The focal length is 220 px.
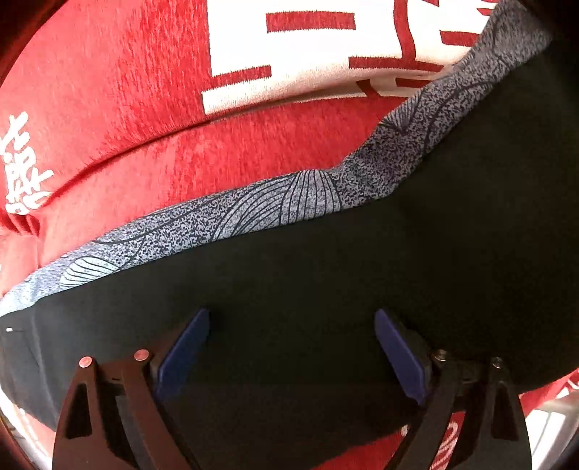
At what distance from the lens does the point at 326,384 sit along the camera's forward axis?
0.09 m

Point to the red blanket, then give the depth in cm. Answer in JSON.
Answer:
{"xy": [126, 108], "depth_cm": 11.8}

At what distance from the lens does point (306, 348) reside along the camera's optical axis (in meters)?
0.10

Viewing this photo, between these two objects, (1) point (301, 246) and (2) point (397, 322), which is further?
(1) point (301, 246)

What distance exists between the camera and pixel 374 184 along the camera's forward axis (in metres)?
0.12

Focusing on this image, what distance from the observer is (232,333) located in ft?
0.33

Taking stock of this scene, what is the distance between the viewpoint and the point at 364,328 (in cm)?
9.7

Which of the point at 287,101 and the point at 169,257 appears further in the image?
the point at 287,101

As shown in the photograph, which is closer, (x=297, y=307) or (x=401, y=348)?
(x=401, y=348)

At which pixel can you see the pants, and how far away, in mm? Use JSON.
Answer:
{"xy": [325, 289], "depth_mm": 106}

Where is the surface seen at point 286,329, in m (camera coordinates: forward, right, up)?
(0.099, -0.002, -0.039)

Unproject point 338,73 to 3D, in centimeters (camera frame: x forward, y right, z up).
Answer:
(14.3, 4.0, 14.5)

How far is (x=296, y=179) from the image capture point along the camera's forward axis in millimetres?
121

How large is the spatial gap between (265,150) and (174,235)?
0.09 metres

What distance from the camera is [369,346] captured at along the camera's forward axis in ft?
0.30

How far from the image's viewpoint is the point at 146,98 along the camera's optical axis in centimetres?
11.9

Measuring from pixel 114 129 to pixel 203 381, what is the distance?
202 millimetres

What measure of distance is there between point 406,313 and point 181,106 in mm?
209

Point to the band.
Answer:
[290,209]

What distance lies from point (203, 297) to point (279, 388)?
59mm
